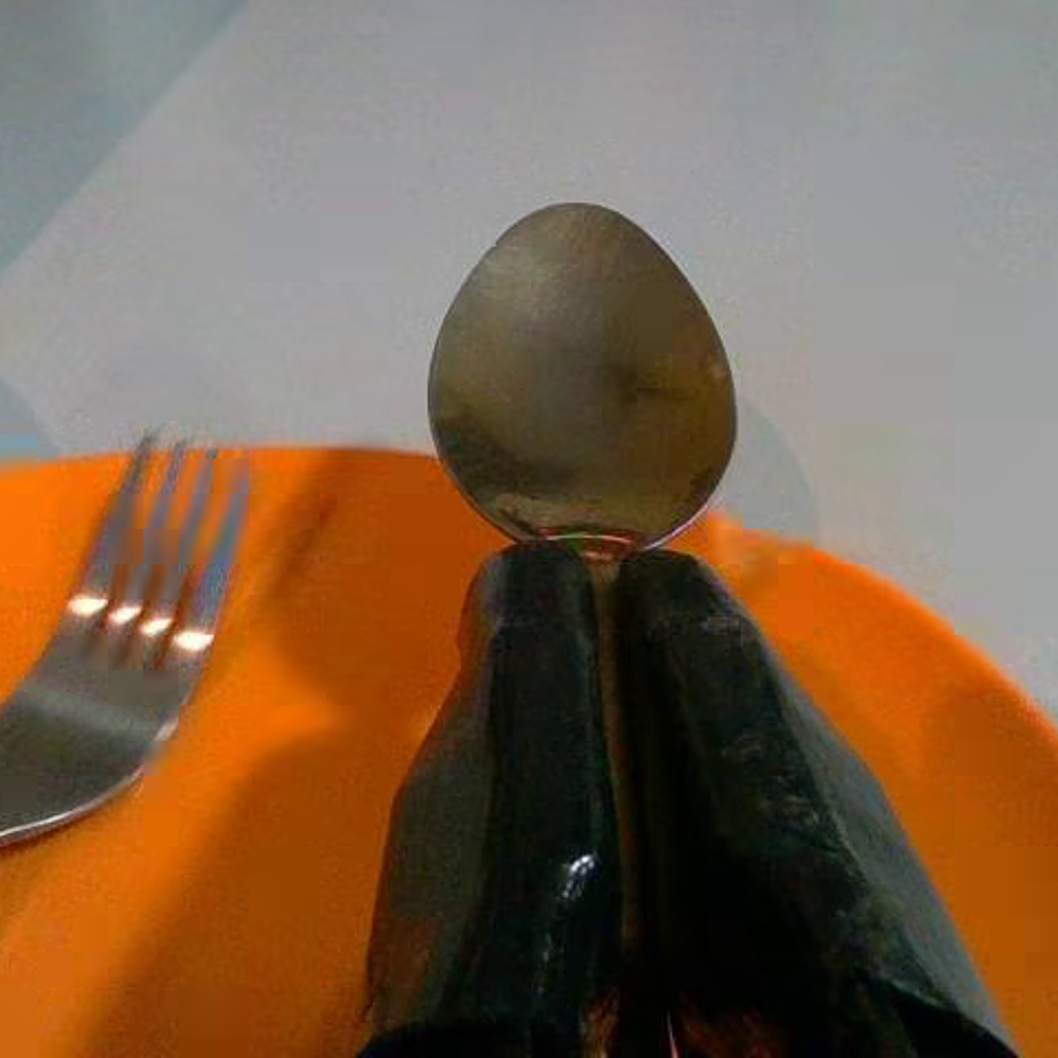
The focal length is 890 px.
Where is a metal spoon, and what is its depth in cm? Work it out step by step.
Pixel: (585, 375)
Endpoints: (468, 276), (701, 510)
Apparent span = √((701 − 468)² + (510 − 276)²) = 330 px
True span ≈ 4.6 cm
Distance from the camera = focal length × true span ÷ apparent span = 890 × 4.6 ÷ 330 = 12.4 cm
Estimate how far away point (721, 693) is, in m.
0.069
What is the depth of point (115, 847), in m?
0.115
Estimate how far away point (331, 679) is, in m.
0.131
